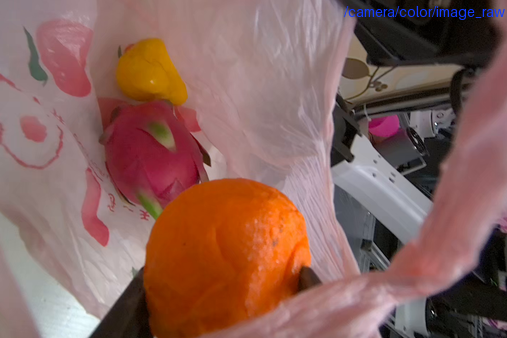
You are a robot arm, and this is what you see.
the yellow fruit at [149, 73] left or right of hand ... Left.
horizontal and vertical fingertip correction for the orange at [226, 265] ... 0.001 m to the right and 0.028 m up.
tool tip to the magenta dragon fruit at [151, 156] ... 0.137 m.
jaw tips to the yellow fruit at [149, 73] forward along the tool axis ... 0.194 m.
